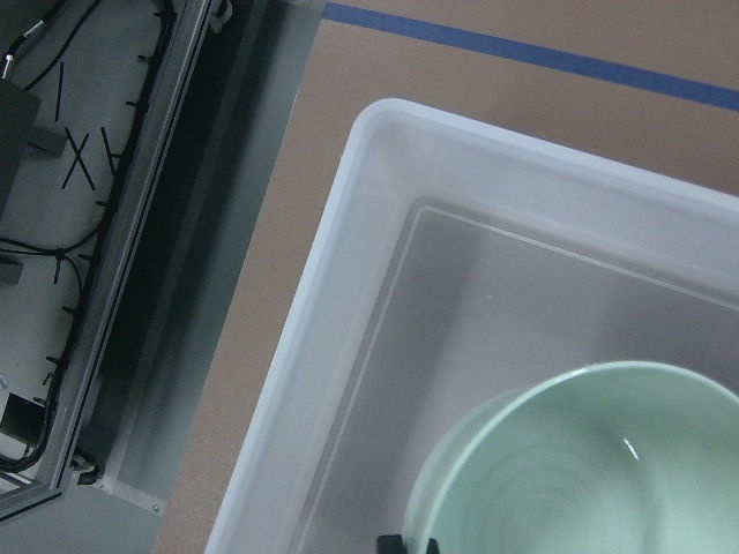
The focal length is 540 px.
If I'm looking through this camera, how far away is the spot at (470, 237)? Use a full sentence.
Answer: Looking through the camera, the spot at (470, 237) is about 28 cm away.
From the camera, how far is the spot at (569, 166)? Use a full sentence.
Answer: Relative to the camera, the spot at (569, 166) sits at a depth of 18 cm.
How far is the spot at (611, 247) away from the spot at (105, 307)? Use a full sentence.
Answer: The spot at (611, 247) and the spot at (105, 307) sit about 107 cm from each other.
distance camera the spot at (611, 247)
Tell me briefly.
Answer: The depth at the spot at (611, 247) is 26 cm.
